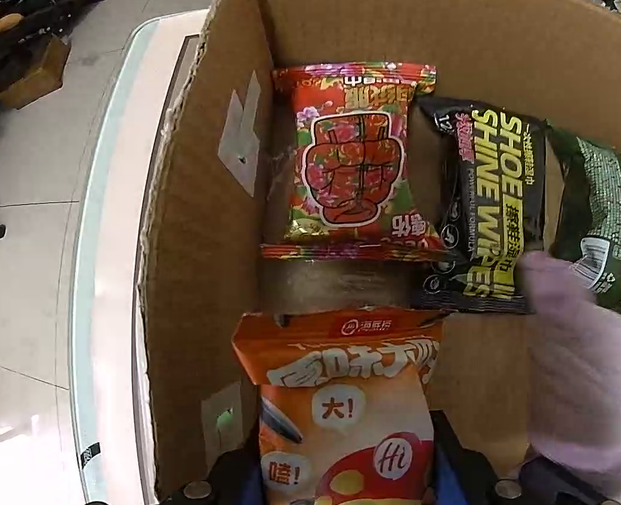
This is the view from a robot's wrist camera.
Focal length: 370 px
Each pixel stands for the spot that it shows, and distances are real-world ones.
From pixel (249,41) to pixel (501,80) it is 13.3 cm.
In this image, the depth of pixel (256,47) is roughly 14.7 cm.
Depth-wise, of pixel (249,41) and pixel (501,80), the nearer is pixel (249,41).
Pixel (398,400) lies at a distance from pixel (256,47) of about 15.4 cm.
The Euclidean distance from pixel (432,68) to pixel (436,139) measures 4.0 cm.
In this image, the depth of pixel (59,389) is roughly 95.1 cm.
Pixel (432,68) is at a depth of 17.2 cm.
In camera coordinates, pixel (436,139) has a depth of 18.6 cm.
